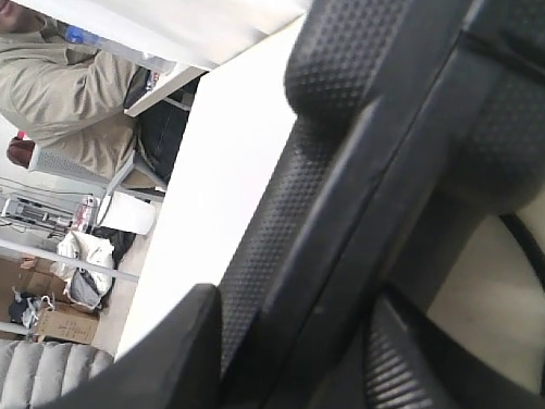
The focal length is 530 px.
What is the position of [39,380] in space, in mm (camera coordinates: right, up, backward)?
(-487, -368, -1142)

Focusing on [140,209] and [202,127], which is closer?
[202,127]

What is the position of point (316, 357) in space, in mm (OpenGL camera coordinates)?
(8, -29, -104)

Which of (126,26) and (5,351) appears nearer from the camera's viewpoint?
(126,26)

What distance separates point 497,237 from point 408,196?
18.1 centimetres

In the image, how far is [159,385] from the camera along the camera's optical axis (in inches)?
2.90

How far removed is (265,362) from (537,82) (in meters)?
0.071

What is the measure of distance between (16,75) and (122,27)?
0.767 meters

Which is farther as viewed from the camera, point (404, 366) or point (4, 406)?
point (4, 406)

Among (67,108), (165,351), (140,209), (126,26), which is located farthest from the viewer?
(140,209)

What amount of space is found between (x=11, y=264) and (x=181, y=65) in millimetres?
3461

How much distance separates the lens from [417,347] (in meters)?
0.086

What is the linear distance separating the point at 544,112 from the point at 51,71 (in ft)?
4.394

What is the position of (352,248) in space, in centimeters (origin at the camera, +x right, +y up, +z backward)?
(1.5, -0.8, -9.9)

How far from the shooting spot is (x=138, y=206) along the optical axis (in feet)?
11.167

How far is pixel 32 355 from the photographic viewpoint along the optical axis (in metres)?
1.185

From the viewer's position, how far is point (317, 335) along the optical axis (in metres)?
0.103

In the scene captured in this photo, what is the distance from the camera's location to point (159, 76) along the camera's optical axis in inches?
40.69

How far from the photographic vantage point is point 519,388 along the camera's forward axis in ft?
0.246

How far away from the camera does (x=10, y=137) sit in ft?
11.870

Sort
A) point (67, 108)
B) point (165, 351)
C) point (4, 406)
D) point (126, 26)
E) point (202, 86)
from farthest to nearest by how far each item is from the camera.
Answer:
point (67, 108)
point (4, 406)
point (202, 86)
point (126, 26)
point (165, 351)

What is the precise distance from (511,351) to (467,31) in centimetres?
18.4

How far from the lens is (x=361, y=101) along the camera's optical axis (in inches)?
3.79
